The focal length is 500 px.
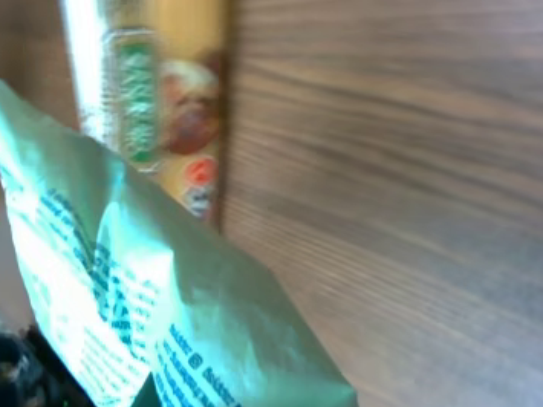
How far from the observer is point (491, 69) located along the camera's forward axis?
0.642 ft

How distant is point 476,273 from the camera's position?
221 millimetres

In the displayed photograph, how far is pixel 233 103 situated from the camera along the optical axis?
11.12 inches

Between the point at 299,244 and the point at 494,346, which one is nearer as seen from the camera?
the point at 494,346

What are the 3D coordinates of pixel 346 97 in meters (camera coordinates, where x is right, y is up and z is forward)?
(0.034, 0.050, 0.237)

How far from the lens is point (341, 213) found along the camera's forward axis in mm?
257

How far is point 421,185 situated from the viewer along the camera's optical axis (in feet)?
0.74

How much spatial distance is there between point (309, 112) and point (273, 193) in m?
0.05

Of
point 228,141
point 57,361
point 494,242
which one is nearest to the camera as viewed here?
point 494,242

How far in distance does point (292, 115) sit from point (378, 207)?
64 millimetres

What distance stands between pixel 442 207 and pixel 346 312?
8.3cm

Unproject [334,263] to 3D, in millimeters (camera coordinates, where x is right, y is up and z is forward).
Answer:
(32, -32, 268)

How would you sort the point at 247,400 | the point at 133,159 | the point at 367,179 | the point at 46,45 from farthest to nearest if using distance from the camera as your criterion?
the point at 46,45, the point at 133,159, the point at 367,179, the point at 247,400

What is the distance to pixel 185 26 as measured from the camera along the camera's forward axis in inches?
9.52

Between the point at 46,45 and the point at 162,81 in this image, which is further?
the point at 46,45

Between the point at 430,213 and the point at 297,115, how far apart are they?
8.1 cm

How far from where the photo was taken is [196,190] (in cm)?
28.5

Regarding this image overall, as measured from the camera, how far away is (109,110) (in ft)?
0.82

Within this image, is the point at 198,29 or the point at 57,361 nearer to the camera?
the point at 198,29

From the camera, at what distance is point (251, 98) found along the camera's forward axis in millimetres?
273

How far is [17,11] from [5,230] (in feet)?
0.91

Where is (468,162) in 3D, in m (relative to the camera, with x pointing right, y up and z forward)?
(0.079, 0.016, 0.210)
